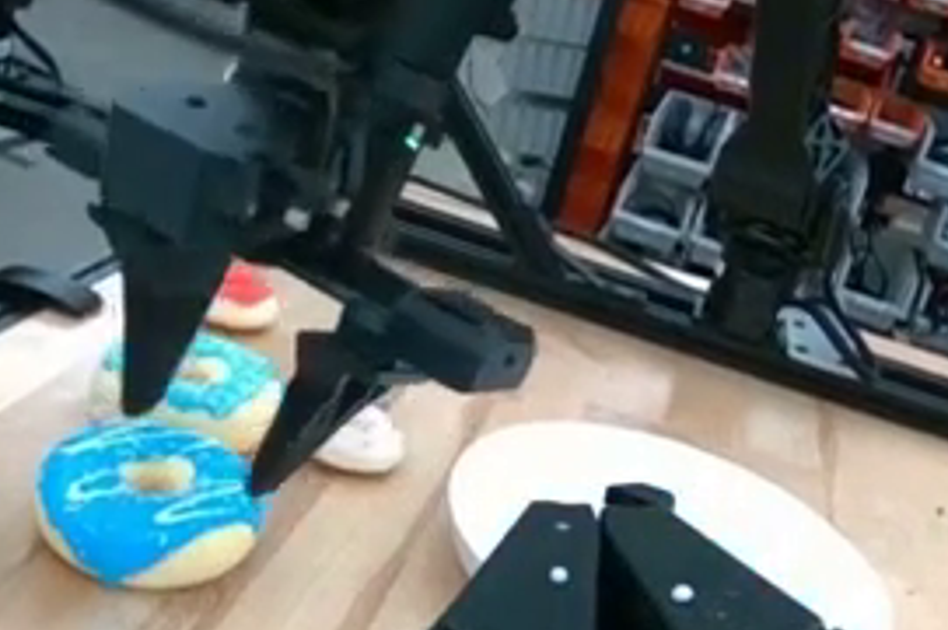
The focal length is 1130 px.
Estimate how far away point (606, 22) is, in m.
2.598
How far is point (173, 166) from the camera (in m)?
0.310
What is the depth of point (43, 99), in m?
0.863
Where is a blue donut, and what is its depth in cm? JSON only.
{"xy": [145, 533], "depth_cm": 39.4}
